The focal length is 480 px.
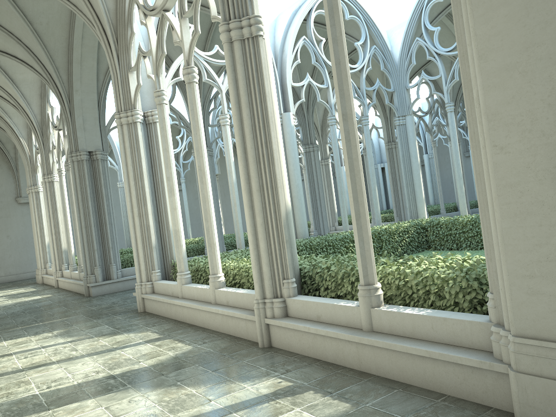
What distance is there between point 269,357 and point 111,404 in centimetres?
175

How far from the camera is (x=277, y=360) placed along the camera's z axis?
5.34 metres

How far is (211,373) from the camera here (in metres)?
5.18

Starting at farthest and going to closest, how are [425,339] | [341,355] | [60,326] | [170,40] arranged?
[170,40], [60,326], [341,355], [425,339]

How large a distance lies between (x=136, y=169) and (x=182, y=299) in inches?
119

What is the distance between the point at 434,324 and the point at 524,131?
1807 mm

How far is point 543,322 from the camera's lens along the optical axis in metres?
3.10

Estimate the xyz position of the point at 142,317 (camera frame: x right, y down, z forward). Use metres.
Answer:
(-2.57, 2.06, 9.12)

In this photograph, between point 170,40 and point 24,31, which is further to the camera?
point 170,40

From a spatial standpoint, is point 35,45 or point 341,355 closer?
point 341,355

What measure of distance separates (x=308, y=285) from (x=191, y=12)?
4475 mm

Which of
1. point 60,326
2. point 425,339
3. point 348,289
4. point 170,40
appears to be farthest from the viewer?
point 170,40

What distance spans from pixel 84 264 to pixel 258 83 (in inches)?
383

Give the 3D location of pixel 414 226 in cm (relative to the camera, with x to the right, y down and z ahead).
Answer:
(370, 48, 1304)

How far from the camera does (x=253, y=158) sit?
5.96 meters

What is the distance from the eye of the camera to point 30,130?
19843mm

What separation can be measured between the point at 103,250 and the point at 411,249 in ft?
28.3

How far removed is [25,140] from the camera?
20.0m

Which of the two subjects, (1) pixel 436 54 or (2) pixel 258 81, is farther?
(1) pixel 436 54

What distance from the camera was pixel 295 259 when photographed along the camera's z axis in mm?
6207

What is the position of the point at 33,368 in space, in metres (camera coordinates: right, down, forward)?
(-3.23, 2.12, 6.35)

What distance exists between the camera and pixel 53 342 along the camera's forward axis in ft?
25.9

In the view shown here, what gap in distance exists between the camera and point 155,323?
8378mm
